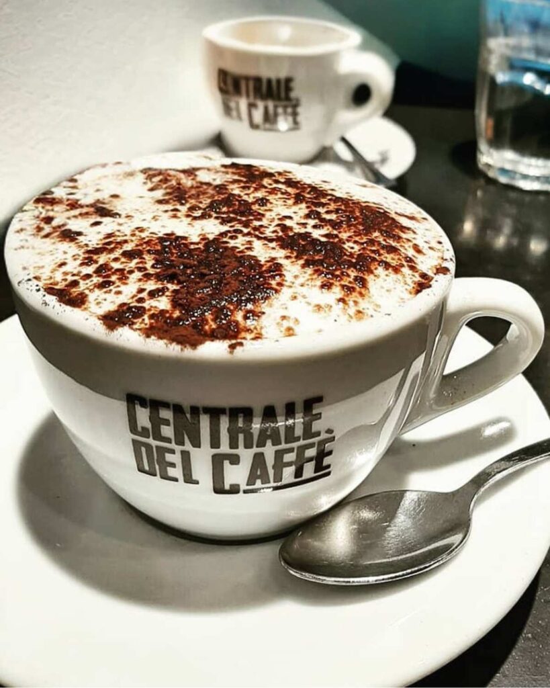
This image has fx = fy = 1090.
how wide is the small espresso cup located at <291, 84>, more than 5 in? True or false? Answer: False.
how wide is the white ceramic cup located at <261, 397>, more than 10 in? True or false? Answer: False.
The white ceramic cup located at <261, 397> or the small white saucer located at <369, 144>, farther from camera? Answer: The small white saucer is deeper.
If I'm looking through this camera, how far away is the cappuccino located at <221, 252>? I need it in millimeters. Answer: Roughly 253 mm from the viewpoint.
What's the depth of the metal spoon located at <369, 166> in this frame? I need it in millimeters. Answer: That's 451 mm.
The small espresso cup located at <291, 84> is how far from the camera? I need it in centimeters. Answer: 42.6 cm, roughly.
